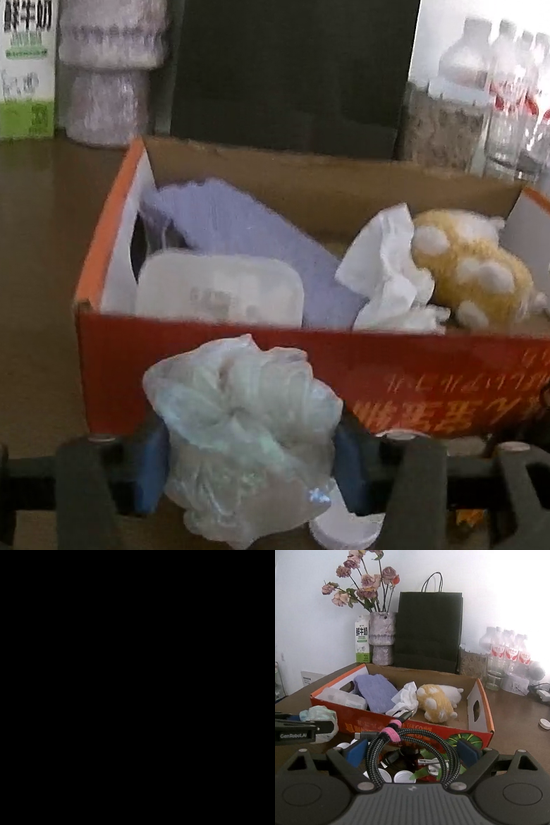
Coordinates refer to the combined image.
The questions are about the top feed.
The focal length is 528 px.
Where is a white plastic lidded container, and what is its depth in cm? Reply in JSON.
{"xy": [219, 292], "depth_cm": 20.0}
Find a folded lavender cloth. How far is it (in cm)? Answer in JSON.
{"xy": [251, 236], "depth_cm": 32.7}
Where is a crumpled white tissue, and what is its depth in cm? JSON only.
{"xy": [389, 264], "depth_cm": 31.0}
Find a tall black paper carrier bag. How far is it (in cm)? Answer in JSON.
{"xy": [300, 17], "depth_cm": 51.1}
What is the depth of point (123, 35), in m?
0.511
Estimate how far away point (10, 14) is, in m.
0.506
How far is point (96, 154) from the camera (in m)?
0.552
